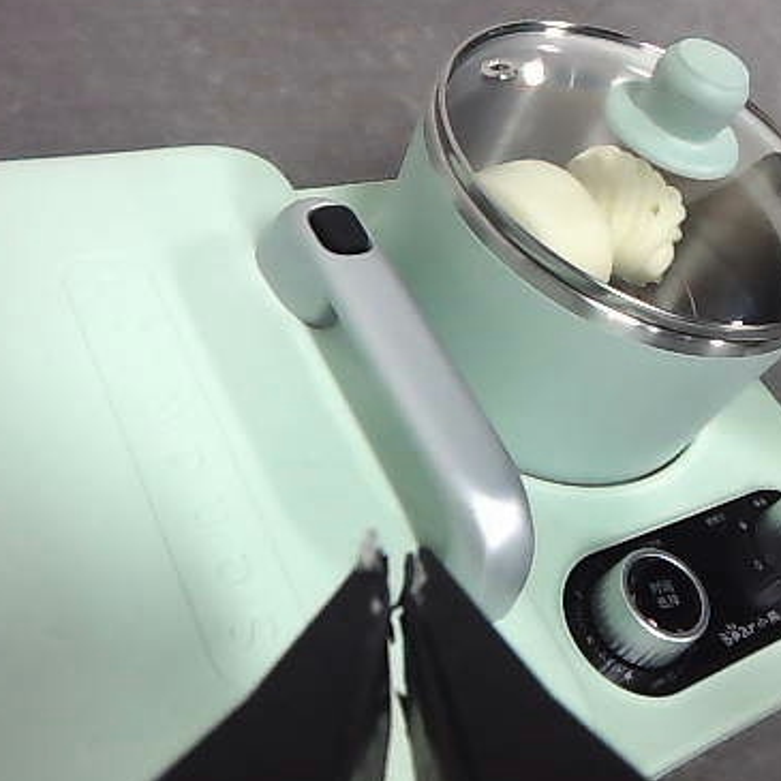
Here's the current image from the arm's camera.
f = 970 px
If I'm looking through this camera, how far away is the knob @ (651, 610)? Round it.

31 centimeters

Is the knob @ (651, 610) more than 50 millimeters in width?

no

